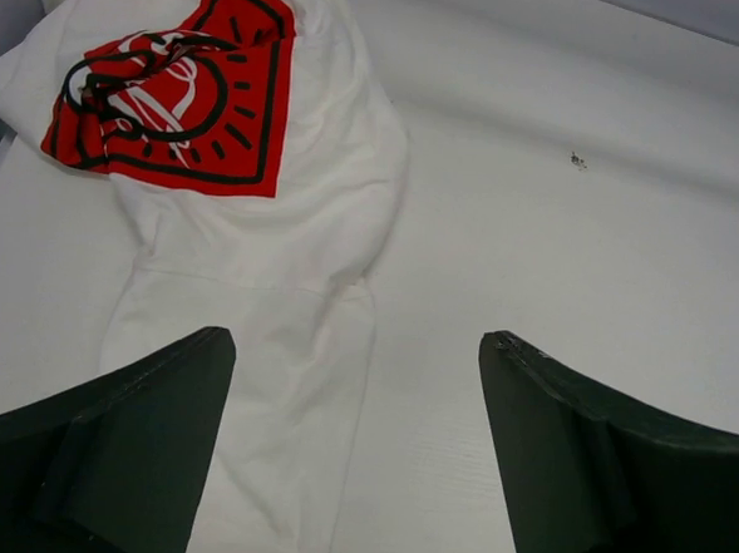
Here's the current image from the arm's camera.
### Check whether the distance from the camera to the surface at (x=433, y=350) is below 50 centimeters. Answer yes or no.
Yes

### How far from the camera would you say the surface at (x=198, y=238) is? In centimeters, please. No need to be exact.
37 centimeters from the camera.

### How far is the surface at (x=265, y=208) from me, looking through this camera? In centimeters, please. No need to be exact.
About 39 centimeters from the camera.

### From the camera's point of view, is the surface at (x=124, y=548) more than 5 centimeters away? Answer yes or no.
Yes

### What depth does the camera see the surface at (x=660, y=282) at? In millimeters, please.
It's 435 millimeters away.

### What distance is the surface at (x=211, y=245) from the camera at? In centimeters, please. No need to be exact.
The surface at (x=211, y=245) sits about 37 centimeters away.

